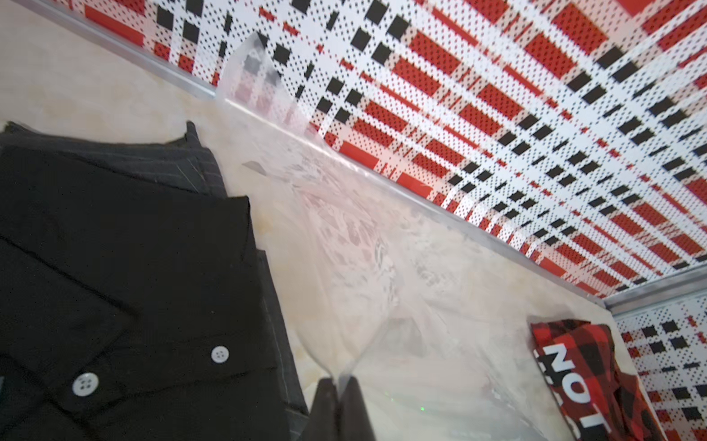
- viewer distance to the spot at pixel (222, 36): 37.2cm
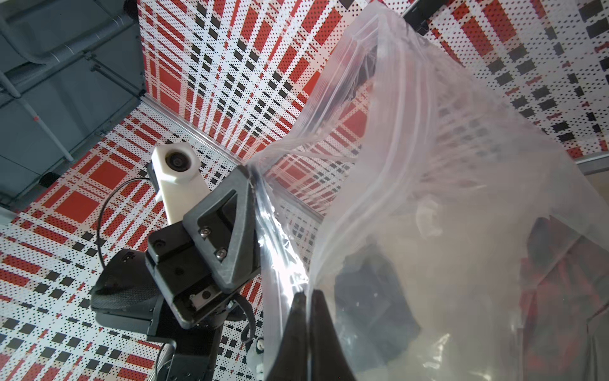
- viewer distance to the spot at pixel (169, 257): 16.6cm
